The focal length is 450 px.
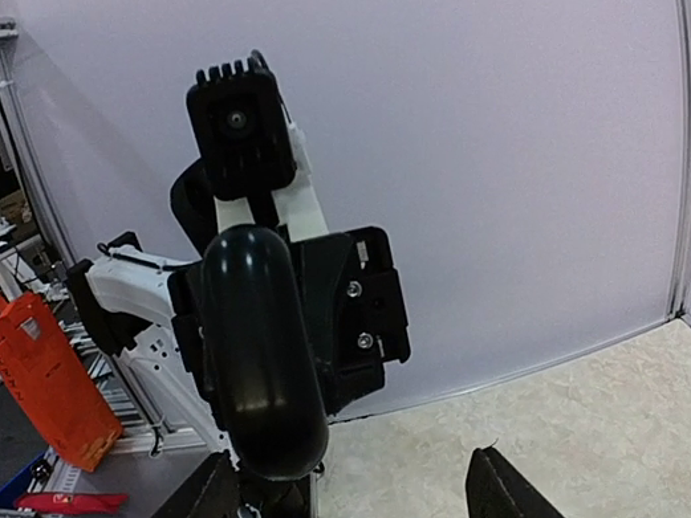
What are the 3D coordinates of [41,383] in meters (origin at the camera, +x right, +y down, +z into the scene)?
(-0.509, 0.214, 0.624)

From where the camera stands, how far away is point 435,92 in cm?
55.0

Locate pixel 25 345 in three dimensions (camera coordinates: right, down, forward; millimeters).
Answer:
(-521, 145, 603)

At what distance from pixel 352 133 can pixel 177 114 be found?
9.07 inches

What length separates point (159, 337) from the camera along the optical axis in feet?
1.59

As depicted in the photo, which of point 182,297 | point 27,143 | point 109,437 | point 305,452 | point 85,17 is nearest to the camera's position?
point 305,452

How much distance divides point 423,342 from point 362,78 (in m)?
0.42

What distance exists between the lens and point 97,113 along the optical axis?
52.7 cm

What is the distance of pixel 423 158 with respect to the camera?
58.8cm

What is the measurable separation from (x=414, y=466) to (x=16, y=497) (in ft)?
3.89

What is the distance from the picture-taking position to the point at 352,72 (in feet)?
1.74

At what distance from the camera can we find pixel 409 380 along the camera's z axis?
2.463ft

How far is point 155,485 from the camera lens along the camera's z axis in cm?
65.0

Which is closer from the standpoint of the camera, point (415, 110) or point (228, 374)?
point (228, 374)

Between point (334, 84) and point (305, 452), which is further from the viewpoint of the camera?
point (334, 84)

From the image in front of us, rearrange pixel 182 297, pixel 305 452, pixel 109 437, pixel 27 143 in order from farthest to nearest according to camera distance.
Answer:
pixel 109 437, pixel 27 143, pixel 182 297, pixel 305 452

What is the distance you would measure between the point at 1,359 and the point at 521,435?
82.9cm

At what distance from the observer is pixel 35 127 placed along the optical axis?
0.53 metres

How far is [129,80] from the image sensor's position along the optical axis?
20.18 inches

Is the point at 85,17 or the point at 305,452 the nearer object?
the point at 305,452

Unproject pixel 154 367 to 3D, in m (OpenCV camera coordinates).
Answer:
(-0.215, 0.124, 0.470)

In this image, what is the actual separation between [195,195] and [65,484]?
754mm

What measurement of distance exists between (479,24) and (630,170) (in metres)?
0.34
